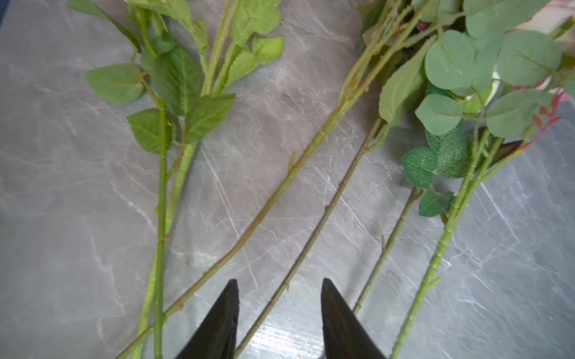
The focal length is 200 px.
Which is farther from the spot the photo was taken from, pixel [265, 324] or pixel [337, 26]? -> pixel [337, 26]
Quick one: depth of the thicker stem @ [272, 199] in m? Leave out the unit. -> 0.173
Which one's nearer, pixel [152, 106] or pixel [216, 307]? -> pixel [216, 307]
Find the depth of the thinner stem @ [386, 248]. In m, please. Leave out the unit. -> 0.175
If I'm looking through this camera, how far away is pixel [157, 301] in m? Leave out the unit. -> 0.137
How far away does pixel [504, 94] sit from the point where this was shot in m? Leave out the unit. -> 0.162
